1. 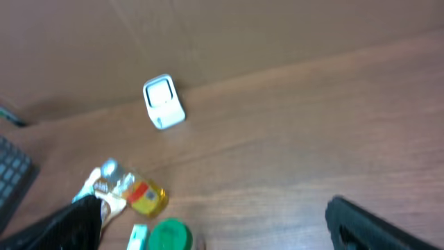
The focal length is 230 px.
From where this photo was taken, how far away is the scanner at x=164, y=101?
about 61 cm

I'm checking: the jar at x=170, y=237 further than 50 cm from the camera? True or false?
false

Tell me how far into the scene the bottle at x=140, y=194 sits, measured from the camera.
about 41 cm

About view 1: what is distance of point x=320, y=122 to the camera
about 50 cm

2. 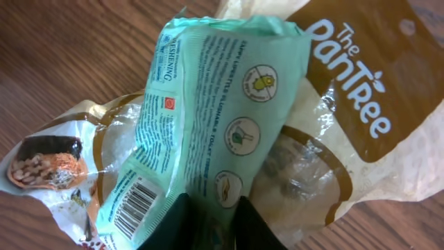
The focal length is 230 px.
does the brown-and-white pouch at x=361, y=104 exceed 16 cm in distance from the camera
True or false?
false

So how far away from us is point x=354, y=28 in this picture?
about 9 cm

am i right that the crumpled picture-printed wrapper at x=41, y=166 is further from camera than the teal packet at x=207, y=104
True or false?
true

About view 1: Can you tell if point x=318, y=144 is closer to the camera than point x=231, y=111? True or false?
true

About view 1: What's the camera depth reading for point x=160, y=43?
about 63 cm

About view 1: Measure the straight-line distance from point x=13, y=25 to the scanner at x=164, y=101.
about 47 cm

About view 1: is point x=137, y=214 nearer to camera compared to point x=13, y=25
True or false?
true

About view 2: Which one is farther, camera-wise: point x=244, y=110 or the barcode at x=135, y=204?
the barcode at x=135, y=204

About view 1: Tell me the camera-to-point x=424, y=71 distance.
about 50 cm

